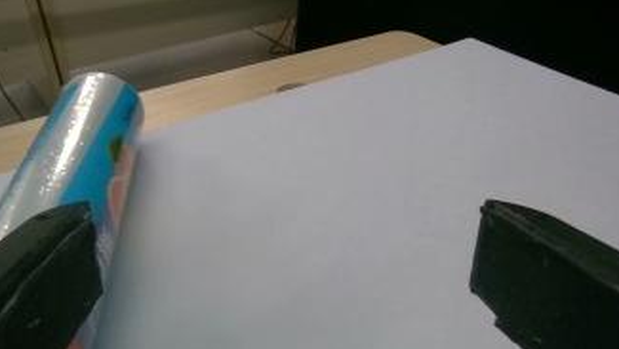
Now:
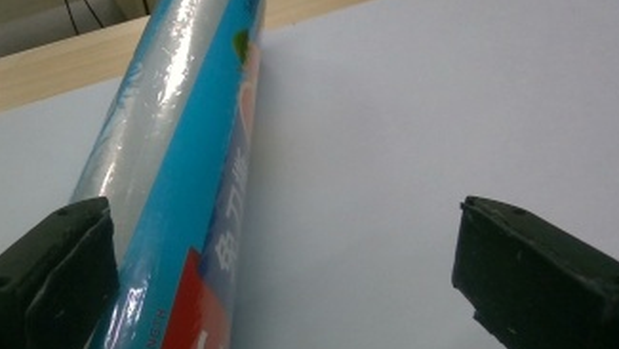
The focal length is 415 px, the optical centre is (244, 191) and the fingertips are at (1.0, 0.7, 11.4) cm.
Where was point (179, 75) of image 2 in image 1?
[61, 172]
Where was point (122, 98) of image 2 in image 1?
[13, 189]
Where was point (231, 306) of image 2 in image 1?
out of view
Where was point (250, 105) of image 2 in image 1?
[120, 193]
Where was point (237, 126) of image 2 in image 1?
[105, 211]
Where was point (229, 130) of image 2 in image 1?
[98, 214]
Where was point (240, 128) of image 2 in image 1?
[108, 212]
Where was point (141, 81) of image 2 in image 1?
[30, 176]
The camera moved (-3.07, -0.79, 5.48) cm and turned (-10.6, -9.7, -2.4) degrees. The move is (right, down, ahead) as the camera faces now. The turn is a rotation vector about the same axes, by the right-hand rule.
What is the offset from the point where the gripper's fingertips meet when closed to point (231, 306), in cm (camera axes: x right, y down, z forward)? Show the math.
Match in image 1: out of view, so can't triangulate
Estimated depth ≈ 11.5 cm
Right of the camera = (x - centre x) × depth / focal length = (231 - 244) × 11.5 / 415 = -0.4 cm
Down from the camera = (y - centre y) × depth / focal length = (306 - 191) × 11.5 / 415 = 3.2 cm
From the fingertips = (right, down, depth) - fingertips = (-0.4, 3.2, 11.5) - (1.0, 0.7, 11.4) = (-1.4, 2.5, 0.1) cm
Between the fingers? no
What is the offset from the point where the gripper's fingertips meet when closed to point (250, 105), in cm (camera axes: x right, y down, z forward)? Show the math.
Match in image 1: (120, 193)
Lens distortion: small
Corrected for the turn = (120, 193) rotated by (10.6, 9.7, 2.4) degrees = (194, 113)
Disparity in x = 194 - 250 = -56 px
Pixels from centre = 194 - 244 = -50 px
Depth = (focal length × move right - pixels from centre × move ahead) / disparity = (415 × (-3.07) - (-50) × 5.48) / (-56) = (-1274.05 - (-274)) / (-56) = -1000.05 / (-56) = 17.9 cm
Right of the camera = (x - centre x) × depth / focal length = (250 - 244) × 17.9 / 415 = 0.3 cm
Down from the camera = (y - centre y) × depth / focal length = (105 - 191) × 17.9 / 415 = -3.7 cm
From the fingertips = (right, down, depth) - fingertips = (0.3, -3.7, 17.9) - (1.0, 0.7, 11.4) = (-0.7, -4.4, 6.5) cm
Between the fingers? no
